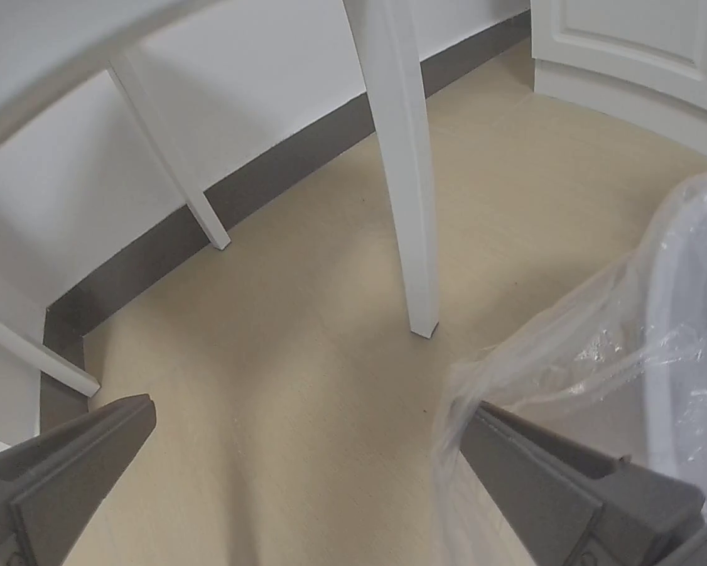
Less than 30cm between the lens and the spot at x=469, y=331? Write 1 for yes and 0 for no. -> 0
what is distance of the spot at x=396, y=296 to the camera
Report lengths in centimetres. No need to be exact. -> 41
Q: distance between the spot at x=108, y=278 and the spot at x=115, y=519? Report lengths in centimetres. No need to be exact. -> 37
